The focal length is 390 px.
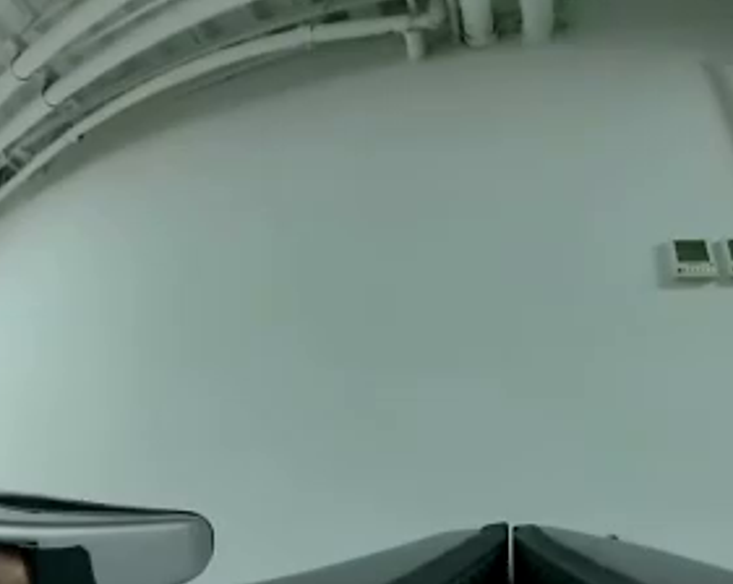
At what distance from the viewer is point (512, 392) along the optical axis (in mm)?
635

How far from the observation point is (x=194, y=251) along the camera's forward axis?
3.724 feet

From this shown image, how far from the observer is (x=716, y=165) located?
637 millimetres

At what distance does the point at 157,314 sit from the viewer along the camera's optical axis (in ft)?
3.603

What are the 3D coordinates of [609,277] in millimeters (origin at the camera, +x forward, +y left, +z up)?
(643, -448, 34)

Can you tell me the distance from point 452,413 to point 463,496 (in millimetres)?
147

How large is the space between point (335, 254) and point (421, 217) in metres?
0.210

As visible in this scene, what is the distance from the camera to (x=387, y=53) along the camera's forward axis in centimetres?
120.9

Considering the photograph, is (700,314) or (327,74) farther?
(327,74)

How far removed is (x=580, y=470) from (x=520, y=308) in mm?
313

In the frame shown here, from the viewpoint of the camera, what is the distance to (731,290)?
1.735 ft

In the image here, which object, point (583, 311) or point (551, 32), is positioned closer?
point (583, 311)

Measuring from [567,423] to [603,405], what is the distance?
72mm

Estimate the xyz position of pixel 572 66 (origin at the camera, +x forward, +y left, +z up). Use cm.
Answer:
(91.4, -52.2, 64.7)

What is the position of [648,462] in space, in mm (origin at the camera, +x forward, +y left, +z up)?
(490, -441, -283)

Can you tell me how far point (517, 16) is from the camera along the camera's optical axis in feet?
3.372

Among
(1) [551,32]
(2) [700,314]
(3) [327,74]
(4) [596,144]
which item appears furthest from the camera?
(3) [327,74]

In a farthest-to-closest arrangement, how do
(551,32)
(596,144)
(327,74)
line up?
(327,74), (551,32), (596,144)

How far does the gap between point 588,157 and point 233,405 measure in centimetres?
96.1

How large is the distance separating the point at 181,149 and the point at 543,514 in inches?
60.80

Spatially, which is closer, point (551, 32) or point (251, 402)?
point (251, 402)

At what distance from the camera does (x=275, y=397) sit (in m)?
0.837

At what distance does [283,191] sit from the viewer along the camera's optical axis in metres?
1.083
